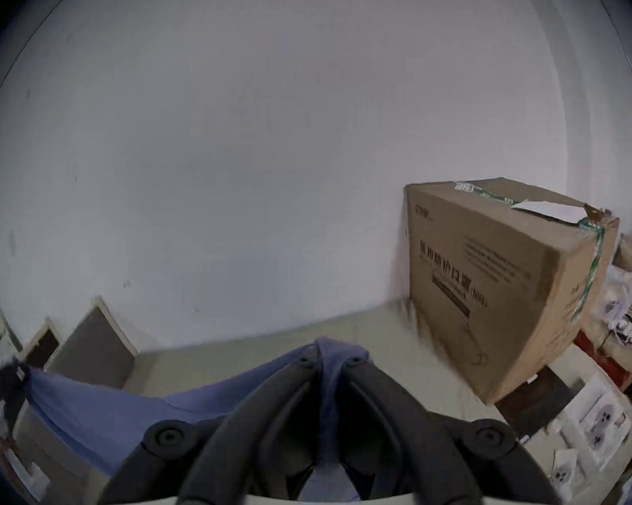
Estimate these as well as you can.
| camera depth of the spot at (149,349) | 916 mm. |
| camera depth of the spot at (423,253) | 734 mm. |
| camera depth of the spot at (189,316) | 862 mm. |
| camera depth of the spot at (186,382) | 710 mm. |
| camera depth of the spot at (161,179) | 637 mm. |
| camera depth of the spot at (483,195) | 526 mm. |
